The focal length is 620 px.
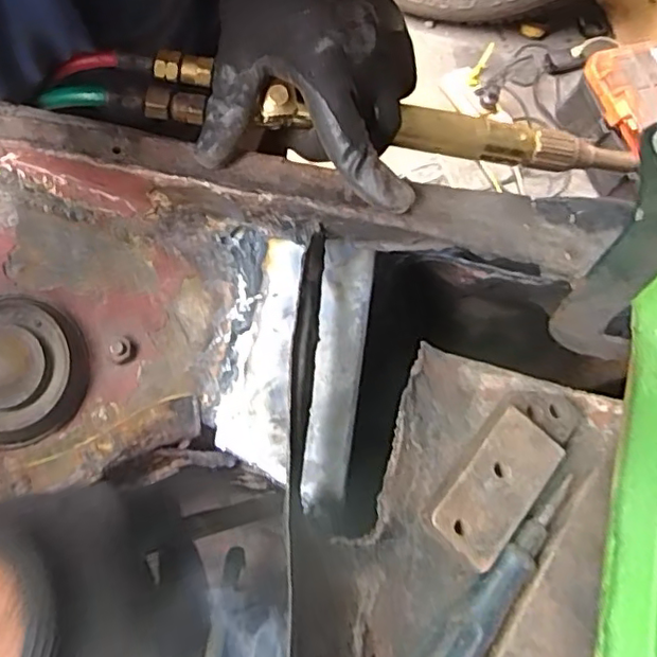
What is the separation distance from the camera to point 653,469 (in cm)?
30.6

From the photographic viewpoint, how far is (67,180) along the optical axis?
340 millimetres

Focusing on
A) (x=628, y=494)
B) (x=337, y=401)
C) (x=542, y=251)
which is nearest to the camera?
(x=628, y=494)

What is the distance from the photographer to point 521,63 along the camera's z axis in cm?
154.1

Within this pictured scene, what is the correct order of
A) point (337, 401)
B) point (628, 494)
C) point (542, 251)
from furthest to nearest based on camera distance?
point (337, 401) > point (542, 251) > point (628, 494)

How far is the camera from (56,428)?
12.55 inches

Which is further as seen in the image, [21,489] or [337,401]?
[337,401]

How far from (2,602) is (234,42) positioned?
280mm

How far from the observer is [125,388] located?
0.331 meters

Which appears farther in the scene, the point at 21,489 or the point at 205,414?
the point at 205,414

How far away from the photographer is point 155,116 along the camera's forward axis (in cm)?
35.4

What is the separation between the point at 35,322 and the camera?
0.306 metres

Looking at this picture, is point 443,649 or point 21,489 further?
point 443,649

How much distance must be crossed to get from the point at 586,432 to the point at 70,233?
0.335 meters

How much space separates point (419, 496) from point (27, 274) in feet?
0.854

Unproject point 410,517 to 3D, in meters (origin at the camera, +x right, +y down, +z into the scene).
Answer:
(0.040, 0.103, 0.394)

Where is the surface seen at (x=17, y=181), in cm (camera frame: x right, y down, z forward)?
(-18.7, -8.7, 33.5)

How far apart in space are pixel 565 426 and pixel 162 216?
271 millimetres

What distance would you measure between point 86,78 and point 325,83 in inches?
6.68

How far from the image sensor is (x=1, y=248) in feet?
1.065

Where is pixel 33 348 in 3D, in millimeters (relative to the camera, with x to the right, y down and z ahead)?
(-151, 10, 297)

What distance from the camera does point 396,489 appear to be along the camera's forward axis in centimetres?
39.0

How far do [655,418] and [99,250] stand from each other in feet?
0.938
